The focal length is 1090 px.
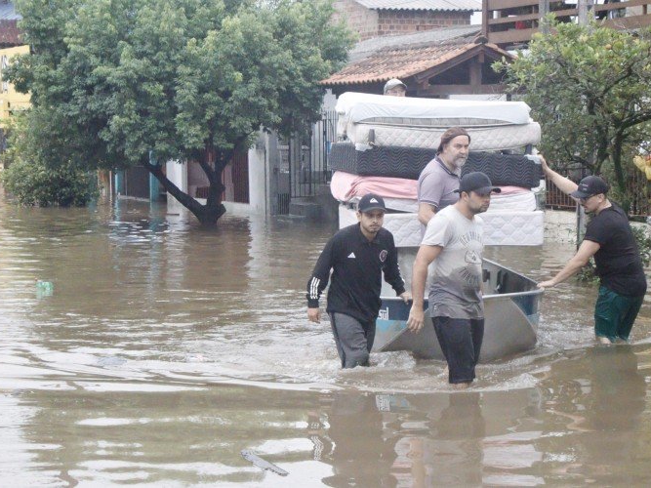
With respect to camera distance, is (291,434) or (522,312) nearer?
(291,434)

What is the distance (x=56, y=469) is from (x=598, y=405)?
3.92 metres

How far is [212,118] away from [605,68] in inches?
440

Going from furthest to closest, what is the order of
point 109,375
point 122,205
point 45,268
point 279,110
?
point 122,205 > point 279,110 > point 45,268 > point 109,375

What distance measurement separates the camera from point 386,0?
3665cm

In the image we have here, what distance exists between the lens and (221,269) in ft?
54.3

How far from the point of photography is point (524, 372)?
915cm

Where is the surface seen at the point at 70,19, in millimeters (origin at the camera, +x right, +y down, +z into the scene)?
(-5355, -4729, 22794)

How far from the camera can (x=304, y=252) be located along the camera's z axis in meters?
18.8

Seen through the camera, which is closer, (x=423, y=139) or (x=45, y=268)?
(x=423, y=139)

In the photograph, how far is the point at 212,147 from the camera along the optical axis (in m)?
23.7

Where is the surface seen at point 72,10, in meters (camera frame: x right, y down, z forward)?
(-5.29, -4.89, 22.70)

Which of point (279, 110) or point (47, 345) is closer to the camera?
point (47, 345)

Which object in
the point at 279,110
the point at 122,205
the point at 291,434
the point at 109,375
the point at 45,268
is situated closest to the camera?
the point at 291,434

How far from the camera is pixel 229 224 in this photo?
24.5m

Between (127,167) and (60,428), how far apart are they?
1735 cm

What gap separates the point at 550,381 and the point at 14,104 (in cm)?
3542

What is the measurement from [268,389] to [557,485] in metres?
3.01

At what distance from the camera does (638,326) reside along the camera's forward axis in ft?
36.7

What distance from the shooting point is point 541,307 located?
1260 centimetres

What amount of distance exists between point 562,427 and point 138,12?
16.8 meters

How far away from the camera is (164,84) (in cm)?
2203

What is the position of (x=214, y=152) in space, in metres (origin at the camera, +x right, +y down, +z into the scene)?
(-2.59, -2.12, 25.23)
